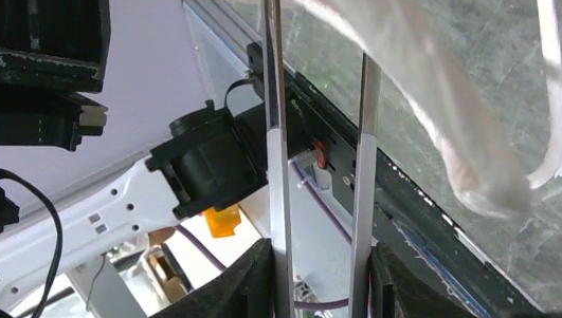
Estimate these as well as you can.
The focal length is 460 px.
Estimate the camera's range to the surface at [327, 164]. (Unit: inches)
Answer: 18.5 in
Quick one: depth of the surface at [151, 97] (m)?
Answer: 0.732 m
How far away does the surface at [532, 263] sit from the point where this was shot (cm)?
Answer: 27.6 cm
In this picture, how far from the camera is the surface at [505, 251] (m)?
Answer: 0.297 m
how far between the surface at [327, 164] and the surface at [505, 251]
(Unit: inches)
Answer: 8.3 in
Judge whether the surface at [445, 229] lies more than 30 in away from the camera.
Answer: no
